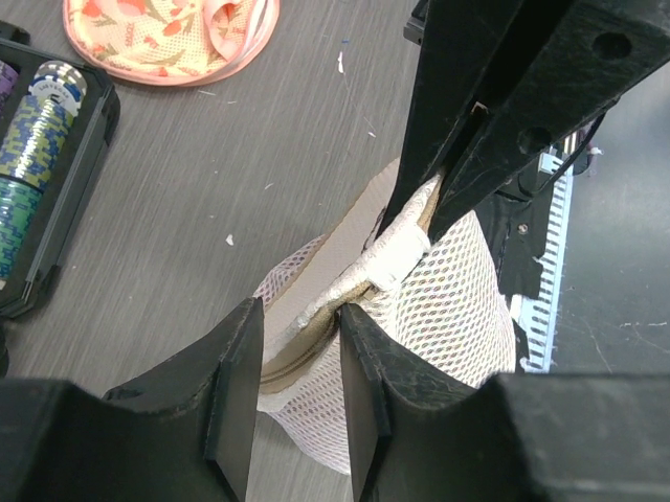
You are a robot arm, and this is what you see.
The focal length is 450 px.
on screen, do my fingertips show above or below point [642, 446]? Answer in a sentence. In the picture, the fingertips are above point [642, 446].
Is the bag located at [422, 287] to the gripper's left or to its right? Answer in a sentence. Compared with the jaws, the bag located at [422, 287] is off to the right.
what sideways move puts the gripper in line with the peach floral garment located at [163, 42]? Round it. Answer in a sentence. In the left-right direction, the peach floral garment located at [163, 42] is displaced from the claw by 5 inches to the left.
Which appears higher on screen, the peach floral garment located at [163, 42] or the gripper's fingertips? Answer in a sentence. In the photo, the peach floral garment located at [163, 42] appears higher than the gripper's fingertips.
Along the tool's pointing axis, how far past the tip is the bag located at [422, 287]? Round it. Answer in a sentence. The along-axis distance from the fingertips to the bag located at [422, 287] works out to 1 inch.
